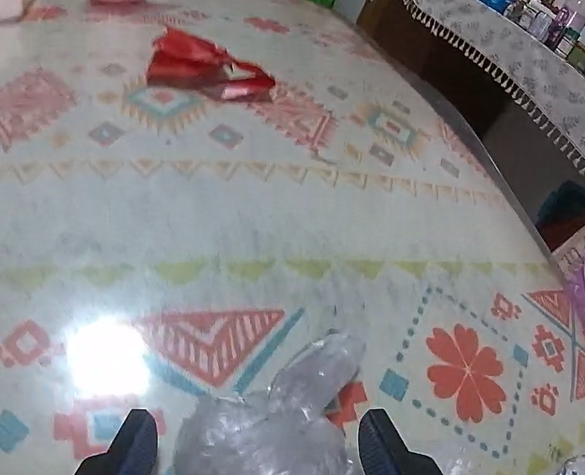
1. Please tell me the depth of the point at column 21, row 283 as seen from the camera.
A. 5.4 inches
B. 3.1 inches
A.
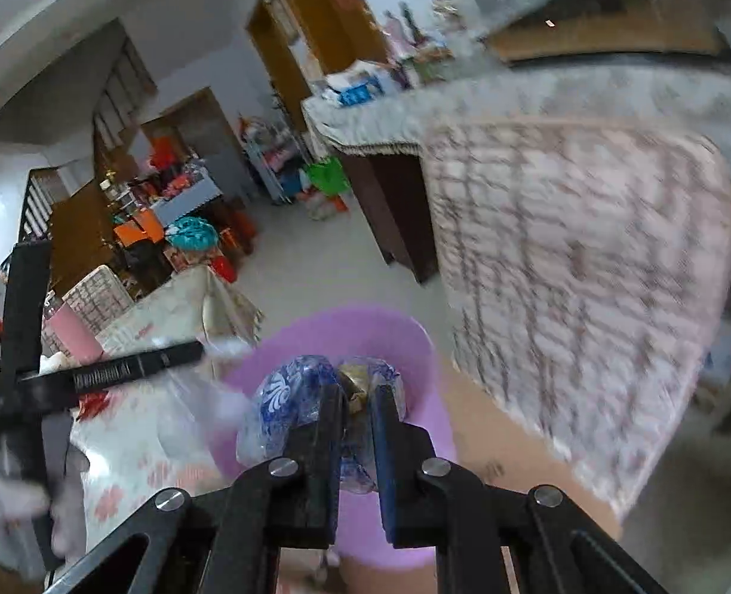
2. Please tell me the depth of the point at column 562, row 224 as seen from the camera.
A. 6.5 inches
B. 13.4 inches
B.
